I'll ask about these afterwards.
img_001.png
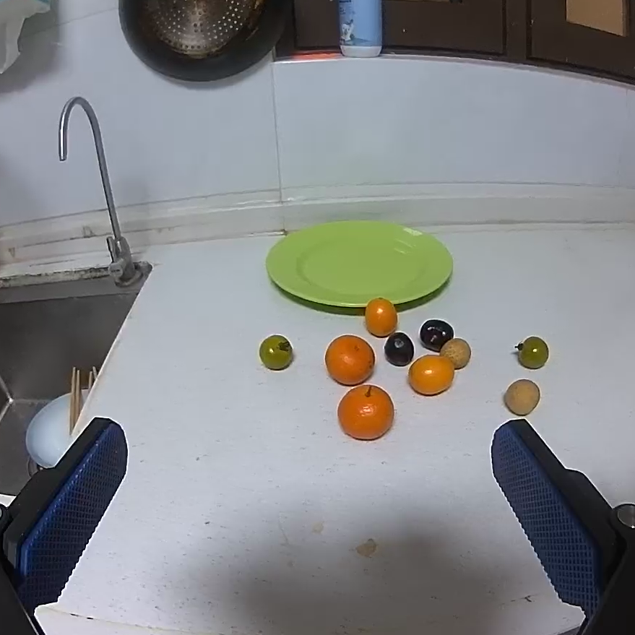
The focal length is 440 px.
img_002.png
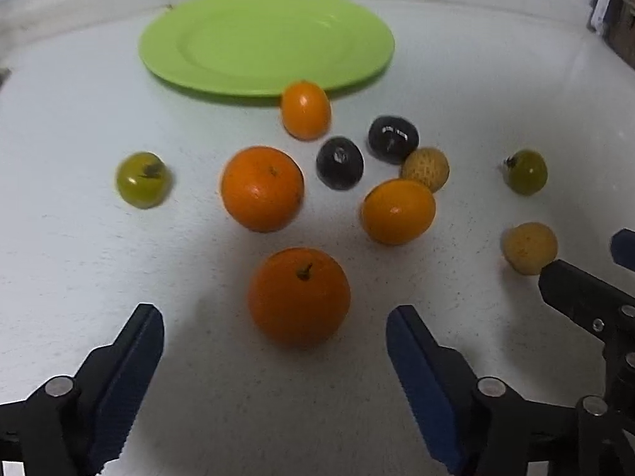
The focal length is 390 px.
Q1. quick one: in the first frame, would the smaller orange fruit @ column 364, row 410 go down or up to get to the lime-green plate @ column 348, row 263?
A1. up

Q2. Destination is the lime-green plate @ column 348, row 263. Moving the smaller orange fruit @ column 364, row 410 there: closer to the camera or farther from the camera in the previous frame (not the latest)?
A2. farther

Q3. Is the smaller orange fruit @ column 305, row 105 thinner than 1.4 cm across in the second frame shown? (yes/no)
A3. no

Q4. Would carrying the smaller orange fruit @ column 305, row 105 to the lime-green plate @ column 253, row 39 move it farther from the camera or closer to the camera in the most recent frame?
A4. farther

